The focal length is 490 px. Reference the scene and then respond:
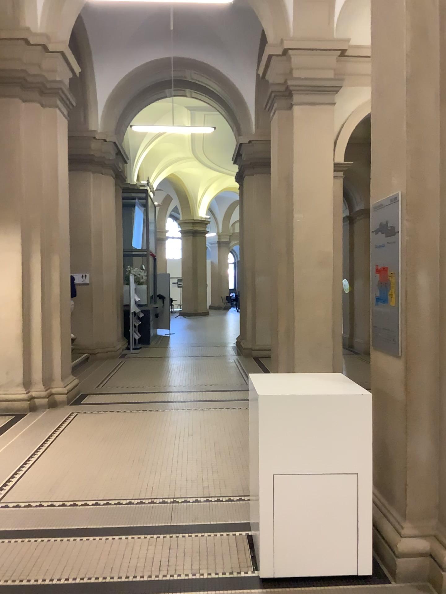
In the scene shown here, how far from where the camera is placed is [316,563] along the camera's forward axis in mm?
2609

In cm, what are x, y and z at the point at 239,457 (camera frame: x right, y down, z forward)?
(15, 147, 436)

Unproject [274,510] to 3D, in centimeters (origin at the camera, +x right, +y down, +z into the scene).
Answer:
(27, 116, 259)

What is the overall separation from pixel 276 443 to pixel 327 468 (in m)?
0.30

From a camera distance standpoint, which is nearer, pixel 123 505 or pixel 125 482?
pixel 123 505

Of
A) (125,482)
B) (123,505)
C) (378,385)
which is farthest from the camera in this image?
(125,482)

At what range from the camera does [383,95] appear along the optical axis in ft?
9.65

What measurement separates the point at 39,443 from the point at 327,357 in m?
3.01

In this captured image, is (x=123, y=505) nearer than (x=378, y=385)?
No

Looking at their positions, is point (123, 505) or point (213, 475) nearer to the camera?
point (123, 505)

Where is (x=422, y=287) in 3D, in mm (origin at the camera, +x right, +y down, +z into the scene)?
(1038, -14, 2557)

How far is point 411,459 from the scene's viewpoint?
105 inches

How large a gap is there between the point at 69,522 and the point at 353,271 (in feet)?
8.24

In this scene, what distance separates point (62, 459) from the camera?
4.32 metres

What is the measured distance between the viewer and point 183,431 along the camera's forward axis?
4969 millimetres

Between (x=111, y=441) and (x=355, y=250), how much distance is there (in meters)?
2.98

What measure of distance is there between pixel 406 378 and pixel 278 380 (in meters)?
0.69

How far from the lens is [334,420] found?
259 cm

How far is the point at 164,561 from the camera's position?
9.16 ft

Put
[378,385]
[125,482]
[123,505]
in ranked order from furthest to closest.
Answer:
1. [125,482]
2. [123,505]
3. [378,385]

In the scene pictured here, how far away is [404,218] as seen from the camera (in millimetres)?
2660

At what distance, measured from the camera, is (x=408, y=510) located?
2734 millimetres

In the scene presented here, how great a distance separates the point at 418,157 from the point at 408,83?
1.44 feet
